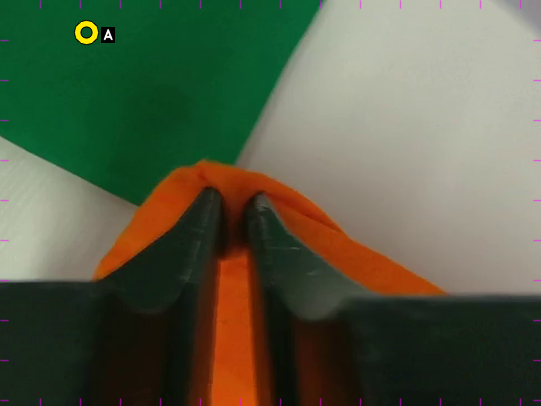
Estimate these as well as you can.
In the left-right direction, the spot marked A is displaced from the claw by 9.2 centimetres to the left.
